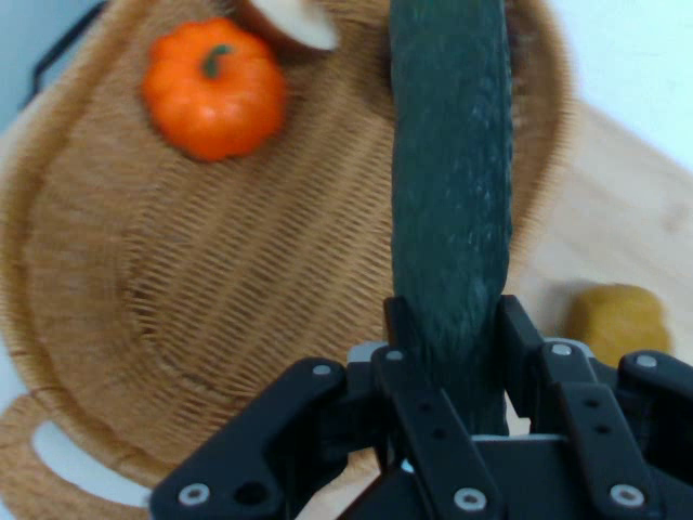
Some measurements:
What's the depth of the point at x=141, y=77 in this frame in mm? 415 mm
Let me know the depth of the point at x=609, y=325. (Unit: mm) 357 mm
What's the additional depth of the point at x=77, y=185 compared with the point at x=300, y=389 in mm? 267 mm
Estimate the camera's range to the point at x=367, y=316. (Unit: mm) 398 mm
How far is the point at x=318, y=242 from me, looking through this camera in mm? 411 mm
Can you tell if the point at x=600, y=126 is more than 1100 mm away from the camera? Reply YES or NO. NO
